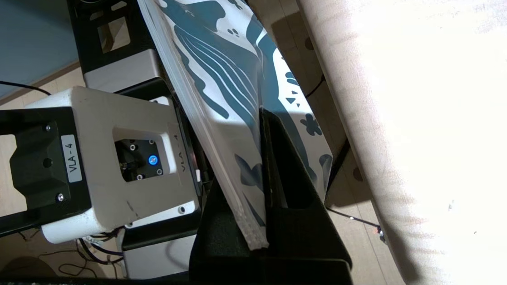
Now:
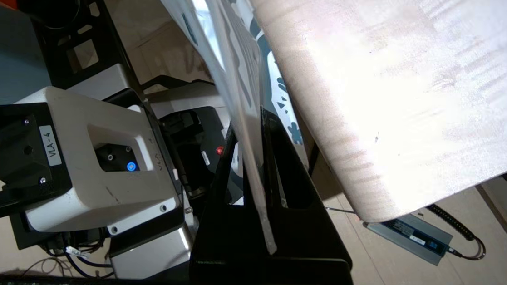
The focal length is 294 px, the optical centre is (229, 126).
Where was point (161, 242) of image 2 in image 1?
[175, 245]
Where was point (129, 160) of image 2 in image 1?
[151, 153]
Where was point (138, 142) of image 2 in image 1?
[163, 139]
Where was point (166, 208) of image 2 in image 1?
[185, 210]
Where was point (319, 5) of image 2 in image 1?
[404, 32]
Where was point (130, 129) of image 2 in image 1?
[156, 126]
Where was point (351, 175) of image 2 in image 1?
[408, 241]
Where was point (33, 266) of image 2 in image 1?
hidden
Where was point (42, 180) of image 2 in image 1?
[60, 196]
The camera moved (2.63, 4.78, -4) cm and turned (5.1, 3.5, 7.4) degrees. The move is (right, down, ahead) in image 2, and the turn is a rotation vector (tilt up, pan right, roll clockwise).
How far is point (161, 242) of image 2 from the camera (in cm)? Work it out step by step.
Match in image 1: (175, 245)
Lens distortion: small
Corrected for the turn = (175, 245) rotated by (-5.1, -3.5, -7.4) degrees = (172, 286)
Disparity in y = 286 - 242 = 44 px
Pixels from centre = 286 - 126 = 160 px
Depth = (focal length × move down - pixels from centre × move ahead) / disparity = (294 × 4.78 - 160 × (-4)) / 44 = (1405.32 - (-640)) / 44 = 2045.32 / 44 = 46.5 cm
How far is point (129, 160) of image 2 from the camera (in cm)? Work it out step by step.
Match in image 1: (151, 153)
Lens distortion: small
Corrected for the turn = (151, 153) rotated by (-5.1, -3.5, -7.4) degrees = (136, 192)
Disparity in y = 192 - 160 = 32 px
Pixels from centre = 192 - 126 = 66 px
Depth = (focal length × move down - pixels from centre × move ahead) / disparity = (294 × 4.78 - 66 × (-4)) / 32 = (1405.32 - (-264)) / 32 = 1669.32 / 32 = 52.2 cm
